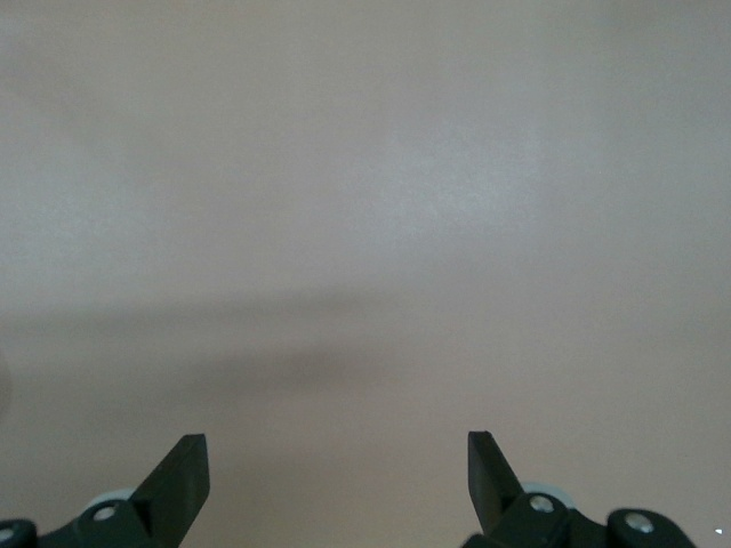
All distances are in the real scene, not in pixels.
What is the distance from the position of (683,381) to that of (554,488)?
0.221 meters

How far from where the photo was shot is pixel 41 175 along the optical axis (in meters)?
0.580

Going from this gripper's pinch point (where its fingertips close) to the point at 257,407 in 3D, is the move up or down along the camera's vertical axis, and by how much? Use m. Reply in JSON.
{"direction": "down", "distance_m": 0.118}

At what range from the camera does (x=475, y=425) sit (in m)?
0.591

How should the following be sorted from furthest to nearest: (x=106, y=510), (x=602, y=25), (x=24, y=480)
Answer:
1. (x=24, y=480)
2. (x=602, y=25)
3. (x=106, y=510)

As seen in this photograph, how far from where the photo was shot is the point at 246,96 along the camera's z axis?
56.4 centimetres

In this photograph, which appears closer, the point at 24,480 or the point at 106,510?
the point at 106,510

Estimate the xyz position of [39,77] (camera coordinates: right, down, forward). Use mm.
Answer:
(-428, -259, 570)

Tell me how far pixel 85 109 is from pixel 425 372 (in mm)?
565

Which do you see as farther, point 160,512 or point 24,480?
point 24,480

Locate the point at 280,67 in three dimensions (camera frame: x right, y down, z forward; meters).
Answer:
(-0.112, -0.265, 0.560)

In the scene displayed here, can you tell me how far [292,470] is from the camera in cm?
60.3

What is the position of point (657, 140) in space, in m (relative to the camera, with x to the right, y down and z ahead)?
(0.365, -0.170, 0.553)

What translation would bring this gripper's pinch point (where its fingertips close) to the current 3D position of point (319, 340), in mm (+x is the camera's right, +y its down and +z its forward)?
(-54, 26, 423)

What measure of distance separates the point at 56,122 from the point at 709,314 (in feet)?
2.918

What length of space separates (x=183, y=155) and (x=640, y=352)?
65.1 centimetres

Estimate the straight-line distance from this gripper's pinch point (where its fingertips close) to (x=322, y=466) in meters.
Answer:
0.484

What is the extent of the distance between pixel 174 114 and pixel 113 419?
0.422 m

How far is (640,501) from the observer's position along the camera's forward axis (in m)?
0.594

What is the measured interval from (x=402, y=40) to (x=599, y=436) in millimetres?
578

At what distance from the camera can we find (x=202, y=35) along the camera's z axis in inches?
22.04

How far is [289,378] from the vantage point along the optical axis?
59.2 cm

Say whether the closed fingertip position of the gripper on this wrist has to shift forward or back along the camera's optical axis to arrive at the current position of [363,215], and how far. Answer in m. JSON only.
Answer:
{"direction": "forward", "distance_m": 0.408}

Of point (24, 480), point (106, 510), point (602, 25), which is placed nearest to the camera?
point (106, 510)

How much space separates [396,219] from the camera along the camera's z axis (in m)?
0.571

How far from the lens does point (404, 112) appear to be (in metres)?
0.560

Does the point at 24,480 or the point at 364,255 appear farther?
the point at 24,480
